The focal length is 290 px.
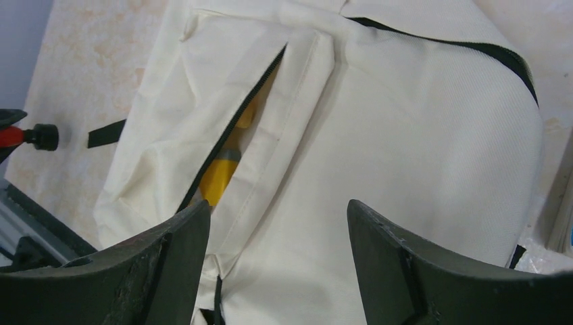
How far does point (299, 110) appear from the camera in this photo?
0.24 meters

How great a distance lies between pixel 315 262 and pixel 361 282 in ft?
0.38

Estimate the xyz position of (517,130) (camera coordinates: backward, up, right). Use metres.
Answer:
(-0.191, 0.023, 0.153)

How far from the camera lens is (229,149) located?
0.27 m

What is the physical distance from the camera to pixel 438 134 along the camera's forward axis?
0.21m

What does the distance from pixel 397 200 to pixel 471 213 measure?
0.161 feet

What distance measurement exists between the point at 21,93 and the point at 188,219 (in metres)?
0.69

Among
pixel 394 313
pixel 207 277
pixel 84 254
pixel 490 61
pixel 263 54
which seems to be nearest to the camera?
pixel 394 313

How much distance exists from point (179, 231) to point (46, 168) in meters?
0.53

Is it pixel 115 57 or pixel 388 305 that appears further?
pixel 115 57

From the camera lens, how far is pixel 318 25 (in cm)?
25.1

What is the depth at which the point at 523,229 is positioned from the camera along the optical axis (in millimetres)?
186

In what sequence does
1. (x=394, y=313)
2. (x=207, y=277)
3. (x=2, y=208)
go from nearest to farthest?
1. (x=394, y=313)
2. (x=207, y=277)
3. (x=2, y=208)

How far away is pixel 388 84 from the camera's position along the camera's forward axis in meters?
0.23

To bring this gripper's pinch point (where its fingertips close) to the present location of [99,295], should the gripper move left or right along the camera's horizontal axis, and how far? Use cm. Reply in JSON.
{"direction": "left", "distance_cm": 3.4}

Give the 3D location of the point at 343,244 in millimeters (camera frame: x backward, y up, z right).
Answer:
(-229, -63, 45)

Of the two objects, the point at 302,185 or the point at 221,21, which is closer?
the point at 302,185

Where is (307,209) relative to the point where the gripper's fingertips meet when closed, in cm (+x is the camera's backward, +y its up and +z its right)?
(-9.4, -1.7, 2.1)

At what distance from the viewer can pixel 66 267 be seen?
6.9 centimetres

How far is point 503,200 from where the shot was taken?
0.19m

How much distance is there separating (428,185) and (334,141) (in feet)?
0.25

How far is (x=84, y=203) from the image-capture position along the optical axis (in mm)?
418

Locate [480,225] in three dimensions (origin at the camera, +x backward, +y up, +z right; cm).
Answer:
(-19.6, -4.1, 13.2)

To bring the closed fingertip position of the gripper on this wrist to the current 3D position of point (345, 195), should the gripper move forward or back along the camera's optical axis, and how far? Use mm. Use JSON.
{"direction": "forward", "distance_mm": 82}

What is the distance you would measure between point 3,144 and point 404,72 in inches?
20.11

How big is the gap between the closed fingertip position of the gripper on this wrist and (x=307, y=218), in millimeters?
99

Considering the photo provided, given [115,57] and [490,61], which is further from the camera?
[115,57]
